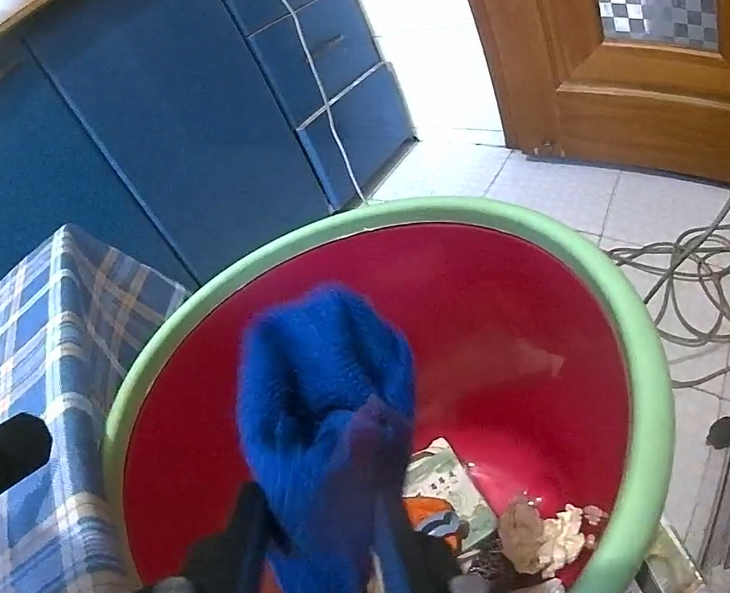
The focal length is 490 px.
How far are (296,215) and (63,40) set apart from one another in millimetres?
640

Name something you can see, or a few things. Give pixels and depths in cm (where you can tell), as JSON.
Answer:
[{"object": "blue knitted cloth", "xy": [326, 419]}, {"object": "printed packet", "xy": [445, 483], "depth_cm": 36.5}]

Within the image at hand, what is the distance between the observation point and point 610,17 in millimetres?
782

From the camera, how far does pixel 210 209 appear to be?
2.968 ft

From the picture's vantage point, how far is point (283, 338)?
0.116 m

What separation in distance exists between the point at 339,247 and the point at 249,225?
2.499ft

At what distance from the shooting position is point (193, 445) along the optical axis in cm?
25.9

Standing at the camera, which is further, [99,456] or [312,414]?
[99,456]

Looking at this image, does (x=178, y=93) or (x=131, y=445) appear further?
(x=178, y=93)

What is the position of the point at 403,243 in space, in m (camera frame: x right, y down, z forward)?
(0.021, -0.029, 0.263)

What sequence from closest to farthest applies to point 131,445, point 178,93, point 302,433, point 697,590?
1. point 302,433
2. point 131,445
3. point 697,590
4. point 178,93

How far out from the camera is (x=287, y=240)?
0.270m

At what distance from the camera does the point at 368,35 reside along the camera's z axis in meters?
1.149

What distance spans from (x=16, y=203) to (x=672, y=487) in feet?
3.451

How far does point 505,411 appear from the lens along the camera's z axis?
1.106ft

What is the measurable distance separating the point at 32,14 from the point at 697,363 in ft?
3.888

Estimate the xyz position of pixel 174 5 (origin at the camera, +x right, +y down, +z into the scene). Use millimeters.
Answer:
(-324, -548, 729)

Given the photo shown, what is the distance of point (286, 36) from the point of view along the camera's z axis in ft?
3.116
